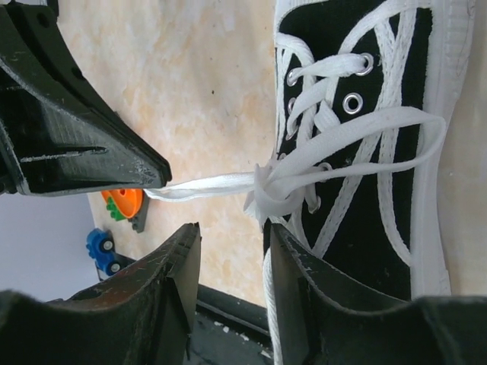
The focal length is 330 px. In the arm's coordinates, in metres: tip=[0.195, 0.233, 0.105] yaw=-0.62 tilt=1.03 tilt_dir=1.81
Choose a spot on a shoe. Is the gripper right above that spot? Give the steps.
Shoe: pixel (373, 53)
Spot straight below the gripper: (351, 193)
Error right in the picture: about 0.036 m
Error up in the picture: about 0.075 m
Picture right, in the arm's axes = (cos(yaw), sin(yaw)) = (cos(-0.62), sin(-0.62)) = (0.814, -0.581)
Picture up, in the arm's axes = (-sin(yaw), cos(yaw)) = (0.581, 0.814)
Move = error right * picture right + error up * picture up = 0.036 * (0.814, -0.581) + 0.075 * (0.581, 0.814) = (0.073, 0.040) m
New position = tip + move = (0.195, 0.233) + (0.073, 0.040) = (0.268, 0.273) m
Distance to move = sqrt(0.073^2 + 0.040^2) = 0.083 m
Lined up (within 0.02 m)? 0.083 >= 0.02, so no
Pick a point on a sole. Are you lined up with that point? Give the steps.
Sole: pixel (424, 249)
Spot straight below the gripper: (351, 193)
Error right in the picture: about 0.056 m
Error up in the picture: about -0.007 m
Picture right, in the arm's axes = (cos(yaw), sin(yaw)) = (cos(-0.62), sin(-0.62)) = (0.814, -0.581)
Picture up, in the arm's axes = (-sin(yaw), cos(yaw)) = (0.581, 0.814)
Move = error right * picture right + error up * picture up = 0.056 * (0.814, -0.581) + (-0.007) * (0.581, 0.814) = (0.042, -0.038) m
New position = tip + move = (0.195, 0.233) + (0.042, -0.038) = (0.237, 0.195) m
Distance to move = sqrt(0.042^2 + (-0.038)^2) = 0.057 m
Lined up (within 0.02 m)? 0.057 >= 0.02, so no
